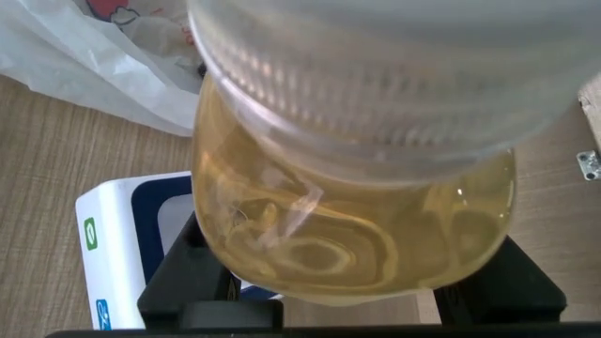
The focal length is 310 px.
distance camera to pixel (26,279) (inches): 6.6
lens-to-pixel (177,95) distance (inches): 7.8
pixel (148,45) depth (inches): 10.1
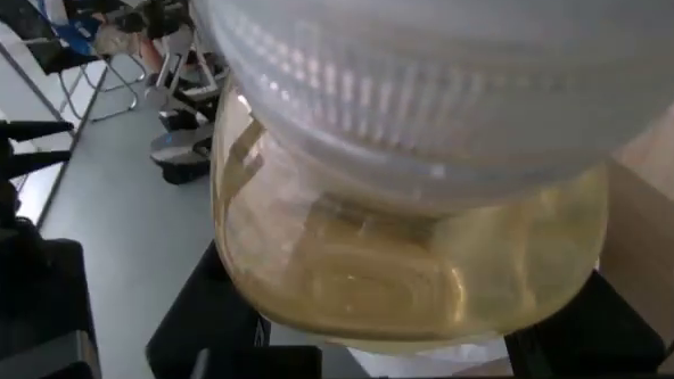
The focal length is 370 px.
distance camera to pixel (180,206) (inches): 71.1
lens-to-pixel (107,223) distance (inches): 70.9
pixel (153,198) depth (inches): 74.2
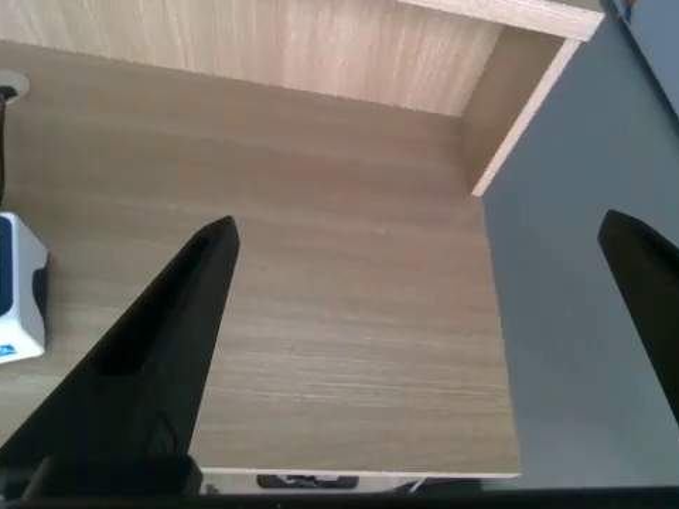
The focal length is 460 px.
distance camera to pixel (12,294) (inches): 15.3
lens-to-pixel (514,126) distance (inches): 18.9
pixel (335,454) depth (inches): 16.5
